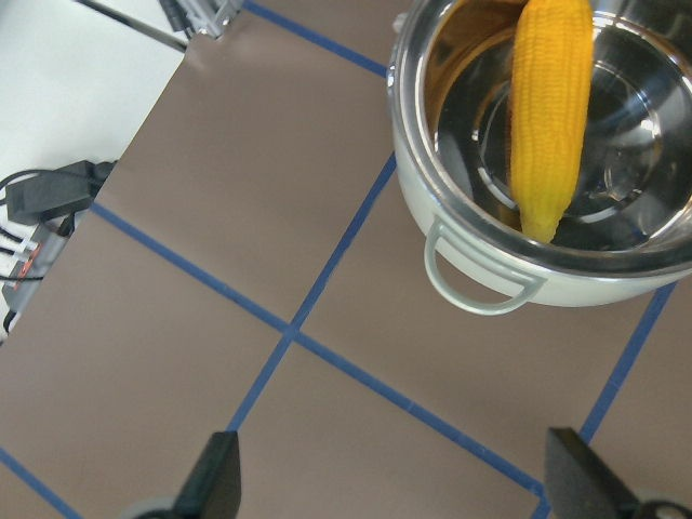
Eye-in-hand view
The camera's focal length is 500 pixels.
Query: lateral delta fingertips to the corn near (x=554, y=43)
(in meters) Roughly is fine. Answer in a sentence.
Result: The sideways correction needed to align the end effector with the corn near (x=554, y=43) is 0.12 meters right.
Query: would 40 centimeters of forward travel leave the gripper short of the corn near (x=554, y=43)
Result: no
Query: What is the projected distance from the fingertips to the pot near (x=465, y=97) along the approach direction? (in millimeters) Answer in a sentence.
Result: The gripper's remaining advance to be level with the pot near (x=465, y=97) is 236 millimeters.
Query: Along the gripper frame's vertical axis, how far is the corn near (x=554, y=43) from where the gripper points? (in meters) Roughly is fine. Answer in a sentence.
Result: For the arm to point straight at the corn near (x=554, y=43), its up/down shift in gripper coordinates is 0.18 meters up.
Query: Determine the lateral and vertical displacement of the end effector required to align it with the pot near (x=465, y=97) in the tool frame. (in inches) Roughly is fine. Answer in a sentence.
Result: The sideways and vertical offset from the gripper's axis to the pot near (x=465, y=97) is 3 inches right and 6 inches up.
